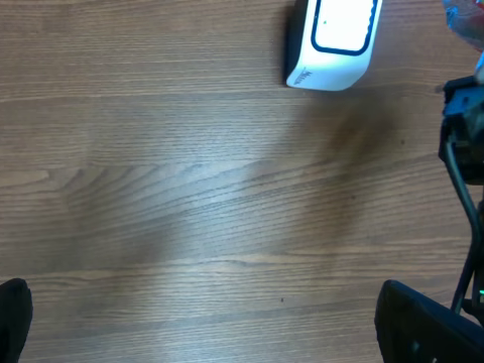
(1) left or right to line up w/ the white barcode scanner near 333,24?
Solution: right
(2) How much further along its pointing direction must the tool tip go to reach the level of the white barcode scanner near 333,24 in centimetres? Number only.
Solution: 35
